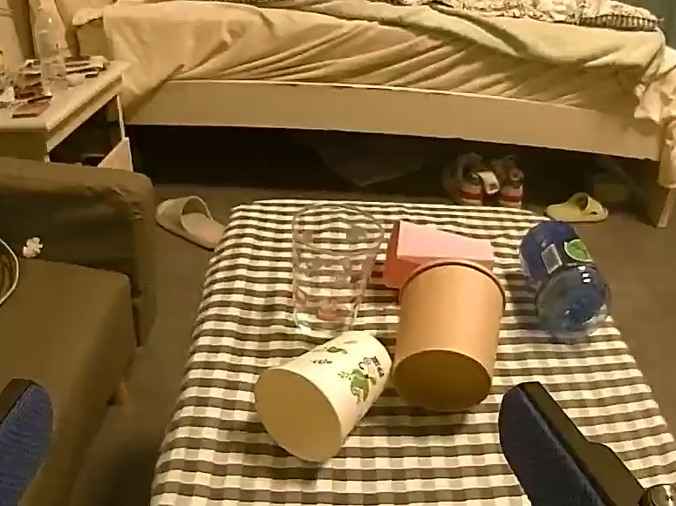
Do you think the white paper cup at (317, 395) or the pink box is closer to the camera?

the white paper cup

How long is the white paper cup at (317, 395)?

9.5cm

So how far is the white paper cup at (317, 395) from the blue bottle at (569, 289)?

25.7cm

